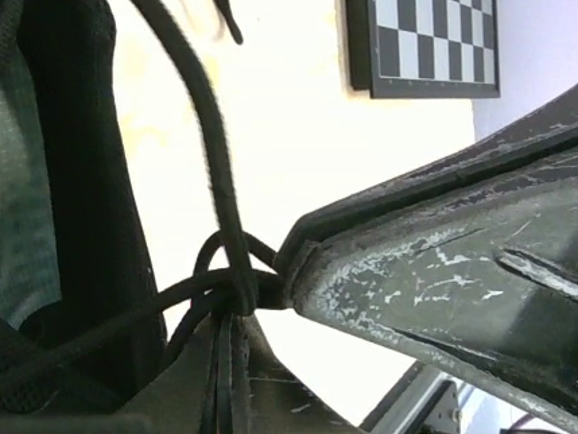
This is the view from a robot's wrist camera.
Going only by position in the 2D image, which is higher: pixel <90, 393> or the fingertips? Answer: the fingertips
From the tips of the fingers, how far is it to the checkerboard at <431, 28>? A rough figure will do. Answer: 43 cm
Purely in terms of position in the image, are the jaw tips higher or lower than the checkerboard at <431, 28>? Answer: lower
